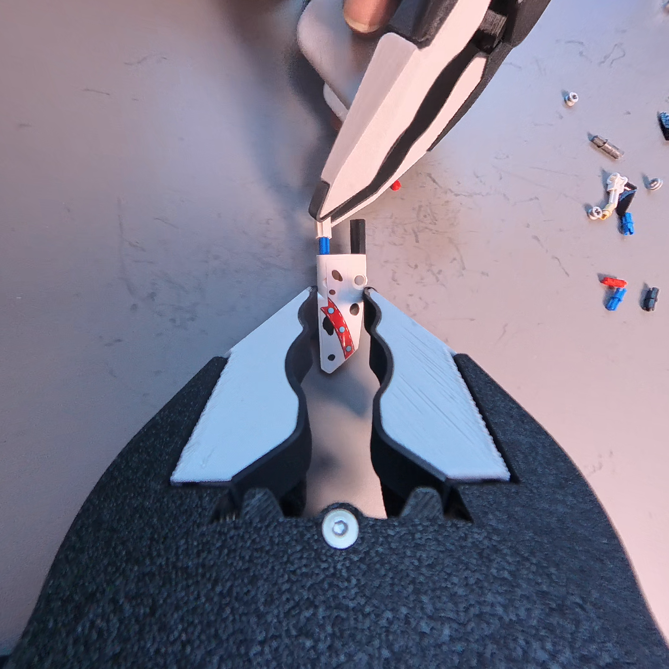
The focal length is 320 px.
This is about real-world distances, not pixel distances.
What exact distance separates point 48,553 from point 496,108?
31.5 cm

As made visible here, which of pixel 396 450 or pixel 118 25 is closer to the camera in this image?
pixel 396 450

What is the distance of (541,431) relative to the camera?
2.85 inches

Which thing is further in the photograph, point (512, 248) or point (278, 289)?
point (512, 248)

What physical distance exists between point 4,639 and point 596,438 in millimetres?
273

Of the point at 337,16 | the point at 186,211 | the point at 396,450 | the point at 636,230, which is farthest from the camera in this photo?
the point at 636,230

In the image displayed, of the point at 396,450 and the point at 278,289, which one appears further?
the point at 278,289

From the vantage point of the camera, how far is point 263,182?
0.16 metres

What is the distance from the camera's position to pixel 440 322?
0.17 meters

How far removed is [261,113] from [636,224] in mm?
250

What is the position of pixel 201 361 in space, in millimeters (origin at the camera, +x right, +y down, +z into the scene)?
(-58, 11, 141)

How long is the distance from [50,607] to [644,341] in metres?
0.28

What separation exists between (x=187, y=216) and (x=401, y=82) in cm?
10.5

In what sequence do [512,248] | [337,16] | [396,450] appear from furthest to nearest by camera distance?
[512,248], [337,16], [396,450]

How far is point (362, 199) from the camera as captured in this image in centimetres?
13.9

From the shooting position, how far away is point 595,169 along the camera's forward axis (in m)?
0.21

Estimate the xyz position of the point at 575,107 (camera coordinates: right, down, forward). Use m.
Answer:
(0.166, -0.158, 0.211)

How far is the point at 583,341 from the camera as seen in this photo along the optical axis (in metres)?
0.19

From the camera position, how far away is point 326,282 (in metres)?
0.14

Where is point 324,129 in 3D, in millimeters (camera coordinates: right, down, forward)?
(-5, -111, 168)

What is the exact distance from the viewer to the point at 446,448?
2.72 inches

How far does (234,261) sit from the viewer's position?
5.89 inches

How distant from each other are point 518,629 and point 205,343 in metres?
0.13
